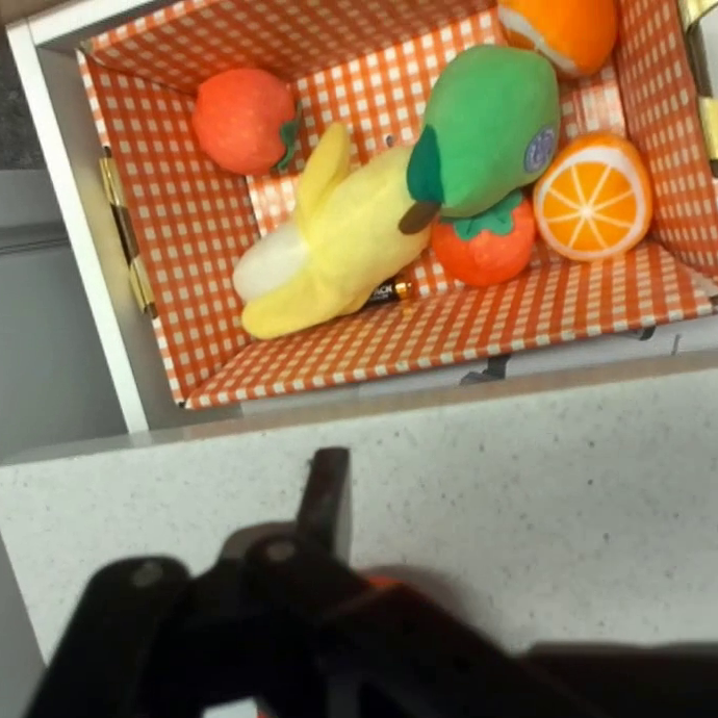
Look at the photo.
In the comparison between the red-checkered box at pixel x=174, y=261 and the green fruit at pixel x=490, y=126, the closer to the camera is the green fruit.
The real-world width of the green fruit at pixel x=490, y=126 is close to 6 cm.
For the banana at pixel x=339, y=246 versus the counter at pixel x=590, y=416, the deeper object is the banana.
